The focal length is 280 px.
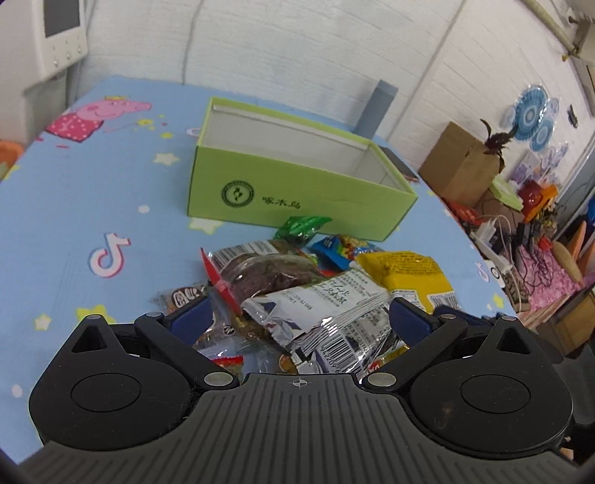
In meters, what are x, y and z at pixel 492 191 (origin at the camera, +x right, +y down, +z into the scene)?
(0.777, -0.173, 0.944)

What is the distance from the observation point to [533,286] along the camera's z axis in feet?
2.613

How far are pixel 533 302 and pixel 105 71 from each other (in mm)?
1507

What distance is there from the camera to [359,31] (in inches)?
23.36

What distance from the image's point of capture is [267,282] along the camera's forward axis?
0.700 feet

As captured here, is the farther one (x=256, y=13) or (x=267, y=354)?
(x=256, y=13)

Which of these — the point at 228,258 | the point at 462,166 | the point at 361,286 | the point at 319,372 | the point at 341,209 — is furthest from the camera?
the point at 462,166

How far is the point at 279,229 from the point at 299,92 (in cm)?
54.2

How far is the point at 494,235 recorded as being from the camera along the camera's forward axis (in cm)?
79.7

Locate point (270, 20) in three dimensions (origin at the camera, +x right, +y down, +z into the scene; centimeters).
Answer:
(-8.0, -52.2, 53.2)

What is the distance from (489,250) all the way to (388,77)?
62.7 cm

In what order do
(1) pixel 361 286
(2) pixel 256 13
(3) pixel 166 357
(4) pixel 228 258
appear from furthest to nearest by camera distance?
(2) pixel 256 13, (4) pixel 228 258, (1) pixel 361 286, (3) pixel 166 357

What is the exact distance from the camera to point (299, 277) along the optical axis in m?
0.224

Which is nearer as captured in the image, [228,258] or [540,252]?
[228,258]

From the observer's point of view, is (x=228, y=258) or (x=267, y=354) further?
(x=228, y=258)

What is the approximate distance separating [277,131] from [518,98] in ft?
3.732

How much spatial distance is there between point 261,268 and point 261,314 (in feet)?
0.156

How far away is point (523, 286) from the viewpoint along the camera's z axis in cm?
74.2

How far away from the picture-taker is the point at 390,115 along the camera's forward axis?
0.812m

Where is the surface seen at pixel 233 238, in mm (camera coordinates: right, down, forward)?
(-77, 6, 299)

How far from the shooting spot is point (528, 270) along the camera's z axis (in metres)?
0.878

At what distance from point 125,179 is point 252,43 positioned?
0.498 metres

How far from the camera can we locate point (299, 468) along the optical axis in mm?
35
